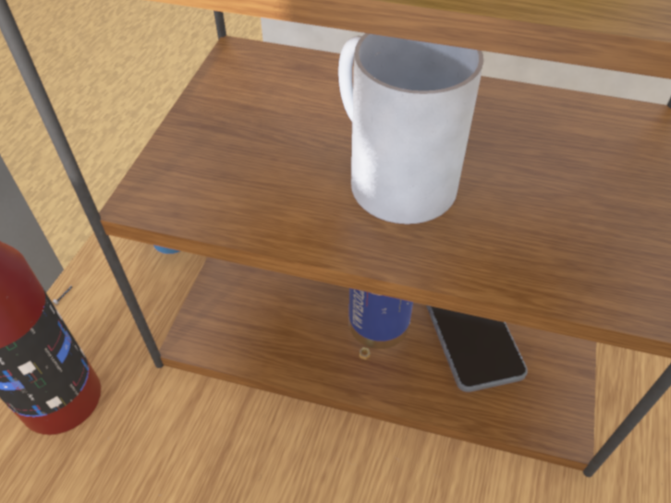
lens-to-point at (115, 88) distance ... 2382mm
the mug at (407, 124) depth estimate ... 391mm
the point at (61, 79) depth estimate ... 2416mm
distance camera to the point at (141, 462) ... 569mm
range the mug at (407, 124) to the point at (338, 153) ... 125mm
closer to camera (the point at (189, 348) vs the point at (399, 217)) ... The point at (399, 217)
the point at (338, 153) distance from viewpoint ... 509mm
